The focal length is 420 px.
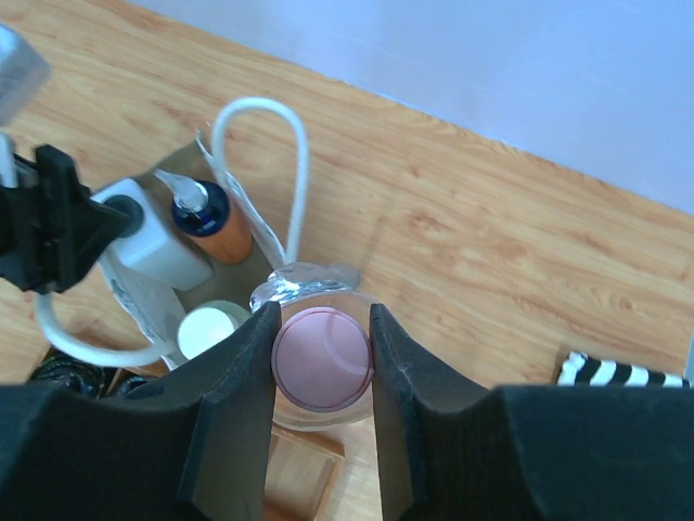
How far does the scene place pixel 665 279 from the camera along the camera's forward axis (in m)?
0.533

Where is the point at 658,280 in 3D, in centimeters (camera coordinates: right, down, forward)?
(40.2, 2.9, 53.3)

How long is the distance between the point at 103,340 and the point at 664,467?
566mm

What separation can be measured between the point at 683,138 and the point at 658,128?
0.092 ft

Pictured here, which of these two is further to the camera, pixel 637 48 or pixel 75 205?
pixel 637 48

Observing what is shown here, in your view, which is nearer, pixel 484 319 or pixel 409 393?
pixel 409 393

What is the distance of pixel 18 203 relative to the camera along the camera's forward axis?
0.744 feet

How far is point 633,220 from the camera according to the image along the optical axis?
0.550m

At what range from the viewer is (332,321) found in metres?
0.123

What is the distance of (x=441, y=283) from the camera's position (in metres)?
0.525

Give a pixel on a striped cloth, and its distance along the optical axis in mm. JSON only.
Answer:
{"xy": [622, 376], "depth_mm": 479}

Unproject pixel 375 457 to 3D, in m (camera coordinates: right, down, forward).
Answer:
(0.036, 0.227, 0.476)

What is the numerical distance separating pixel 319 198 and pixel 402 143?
5.35 inches

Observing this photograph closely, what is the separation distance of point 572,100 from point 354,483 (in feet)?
1.599

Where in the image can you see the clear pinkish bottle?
(321, 358)

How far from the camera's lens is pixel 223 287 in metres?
0.512

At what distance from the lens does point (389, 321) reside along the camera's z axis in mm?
123

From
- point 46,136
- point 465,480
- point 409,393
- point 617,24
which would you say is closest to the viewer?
point 465,480

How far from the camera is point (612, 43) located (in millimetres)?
379
